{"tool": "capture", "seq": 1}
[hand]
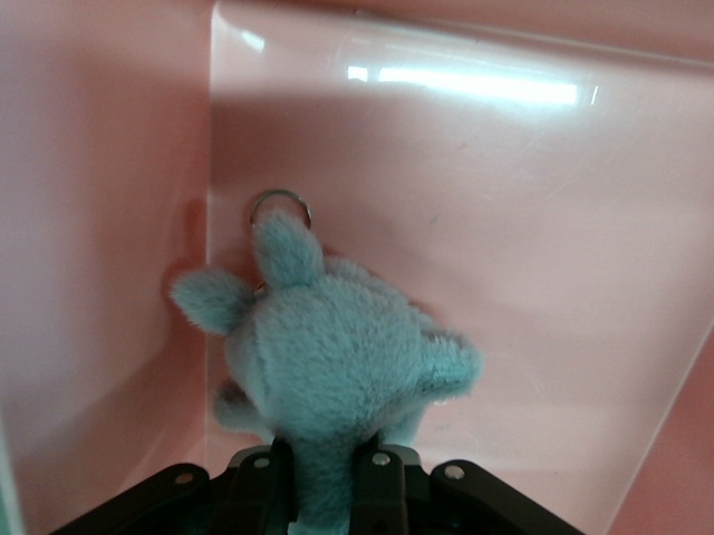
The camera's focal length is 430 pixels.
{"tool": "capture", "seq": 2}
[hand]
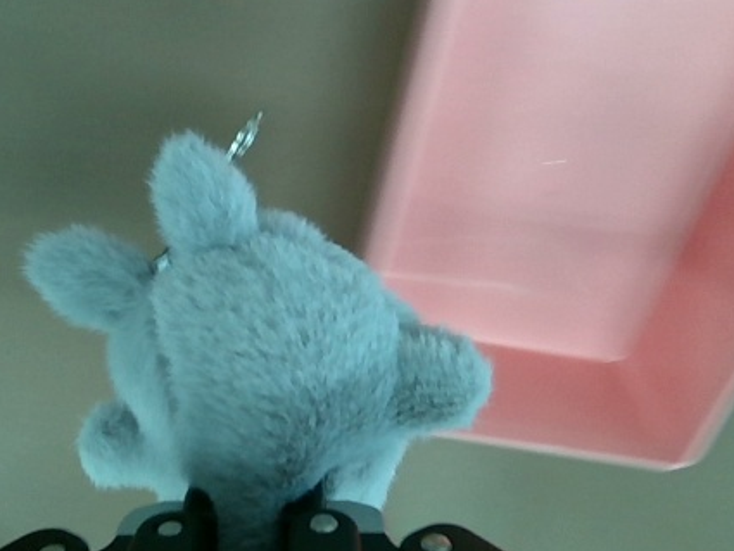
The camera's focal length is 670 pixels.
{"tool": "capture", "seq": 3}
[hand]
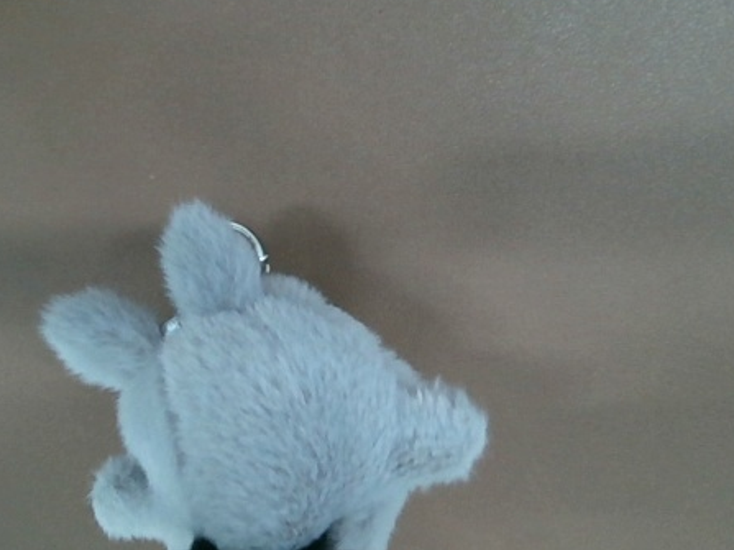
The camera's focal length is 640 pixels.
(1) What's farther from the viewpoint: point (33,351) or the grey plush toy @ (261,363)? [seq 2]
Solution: Between point (33,351) and the grey plush toy @ (261,363), the greater distance from the camera belongs to point (33,351).
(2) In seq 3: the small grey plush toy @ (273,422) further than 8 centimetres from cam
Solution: Yes.
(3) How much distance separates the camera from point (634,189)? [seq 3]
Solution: The z-distance from the camera to point (634,189) is 18.5 centimetres.
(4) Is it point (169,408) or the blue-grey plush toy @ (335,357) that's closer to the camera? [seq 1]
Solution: Comparing how far point (169,408) and the blue-grey plush toy @ (335,357) are from the camera, the nearer is the blue-grey plush toy @ (335,357).
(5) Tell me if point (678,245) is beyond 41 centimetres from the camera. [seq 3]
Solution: No.
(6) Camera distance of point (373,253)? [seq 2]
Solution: The camera's distance to point (373,253) comes out to 47.7 centimetres.
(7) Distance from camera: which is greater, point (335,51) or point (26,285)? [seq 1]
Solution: Seen from the camera, of point (335,51) and point (26,285) the further one is point (335,51).
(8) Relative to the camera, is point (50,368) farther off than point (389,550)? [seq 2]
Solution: Yes.
